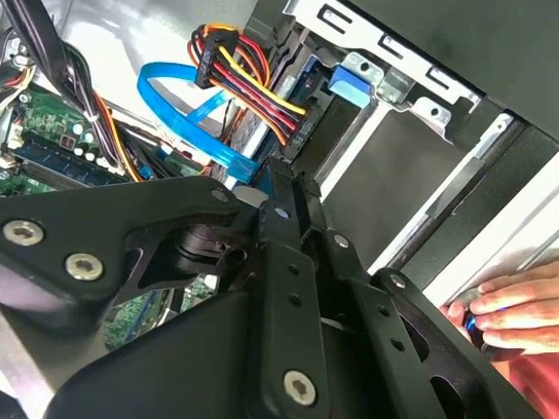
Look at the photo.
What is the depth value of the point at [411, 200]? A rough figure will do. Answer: 21 cm
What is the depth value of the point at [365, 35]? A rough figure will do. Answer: 14 cm
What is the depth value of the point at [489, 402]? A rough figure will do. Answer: 9 cm
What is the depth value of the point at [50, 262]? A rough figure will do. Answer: 7 cm
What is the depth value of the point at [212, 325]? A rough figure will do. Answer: 8 cm
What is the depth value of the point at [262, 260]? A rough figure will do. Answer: 10 cm
